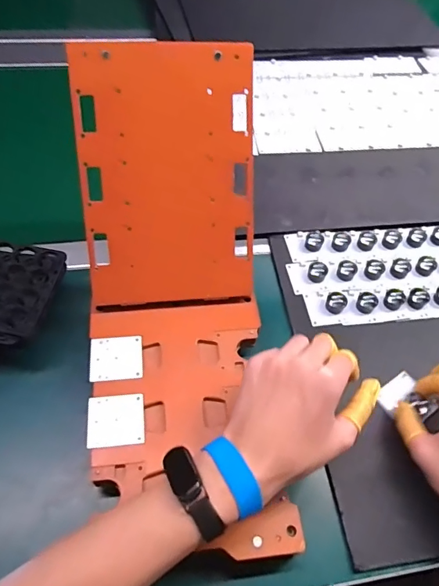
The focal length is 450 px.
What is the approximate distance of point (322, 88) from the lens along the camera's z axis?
731 millimetres

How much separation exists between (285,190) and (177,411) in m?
0.333

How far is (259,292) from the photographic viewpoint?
51.9 cm

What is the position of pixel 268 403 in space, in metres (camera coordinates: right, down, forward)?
(0.036, 0.080, 0.331)

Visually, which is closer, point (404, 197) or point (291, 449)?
point (291, 449)

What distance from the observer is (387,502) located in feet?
1.328

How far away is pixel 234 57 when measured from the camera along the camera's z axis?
0.399m

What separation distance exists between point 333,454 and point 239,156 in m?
0.273

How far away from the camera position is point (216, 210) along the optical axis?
0.439m

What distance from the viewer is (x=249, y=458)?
0.322 meters

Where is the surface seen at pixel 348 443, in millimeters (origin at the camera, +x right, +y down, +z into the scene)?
(97, 113, 340)

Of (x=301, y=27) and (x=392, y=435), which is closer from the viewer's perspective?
(x=392, y=435)

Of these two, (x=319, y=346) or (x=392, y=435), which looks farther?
(x=392, y=435)

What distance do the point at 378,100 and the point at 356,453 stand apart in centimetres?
55.9

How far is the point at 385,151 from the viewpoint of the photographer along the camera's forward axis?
0.664m

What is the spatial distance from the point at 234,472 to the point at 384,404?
199 millimetres

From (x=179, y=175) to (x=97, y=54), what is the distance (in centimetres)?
12.1

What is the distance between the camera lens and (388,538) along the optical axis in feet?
1.265

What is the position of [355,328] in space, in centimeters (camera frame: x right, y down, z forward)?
(15.1, 3.9, 50.4)

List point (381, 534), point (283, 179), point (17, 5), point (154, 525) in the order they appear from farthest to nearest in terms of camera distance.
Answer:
point (17, 5)
point (283, 179)
point (381, 534)
point (154, 525)

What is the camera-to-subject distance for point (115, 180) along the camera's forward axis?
1.356 feet

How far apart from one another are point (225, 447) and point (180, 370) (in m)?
0.114

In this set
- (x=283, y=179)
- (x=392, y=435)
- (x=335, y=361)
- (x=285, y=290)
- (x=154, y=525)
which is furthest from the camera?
(x=283, y=179)
